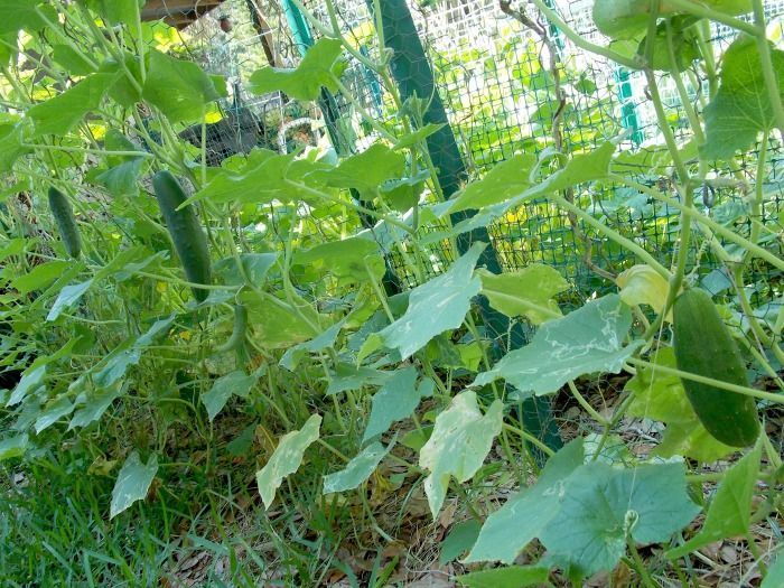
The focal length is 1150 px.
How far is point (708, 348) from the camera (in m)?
1.142
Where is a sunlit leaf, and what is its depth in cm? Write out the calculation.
Location: (568, 348)
Opposite edges: (474, 384), (631, 319)
Apparent size = √((631 − 474)² + (384 − 319)²) = 170 px
Physical size ≈ 17.2 cm
Depth = focal length × physical size ÷ apparent size = 1150 × 17.2 ÷ 170 = 116.4 cm
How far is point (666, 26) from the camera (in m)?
1.176
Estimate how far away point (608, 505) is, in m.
1.128
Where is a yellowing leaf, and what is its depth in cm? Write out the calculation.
Location: (458, 445)
Opposite edges: (430, 511), (496, 400)
Apparent size = √((496 − 430)² + (511 − 400)²) = 129 px
Physical size ≈ 14.6 cm
Depth = focal length × physical size ÷ apparent size = 1150 × 14.6 ÷ 129 = 130.2 cm
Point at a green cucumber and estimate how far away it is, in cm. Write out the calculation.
Location: (715, 364)
Opposite edges: (686, 291), (740, 446)
Apparent size = √((740 − 686)² + (446 − 291)²) = 164 px
Physical size ≈ 16.4 cm
Depth = focal length × physical size ÷ apparent size = 1150 × 16.4 ÷ 164 = 115.0 cm
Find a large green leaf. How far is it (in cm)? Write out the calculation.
Location: (543, 187)
Opposite edges: (451, 232), (615, 147)
Apparent size = √((615 − 451)² + (232 − 147)²) = 185 px
Physical size ≈ 18.3 cm
Depth = focal length × physical size ÷ apparent size = 1150 × 18.3 ÷ 185 = 113.8 cm
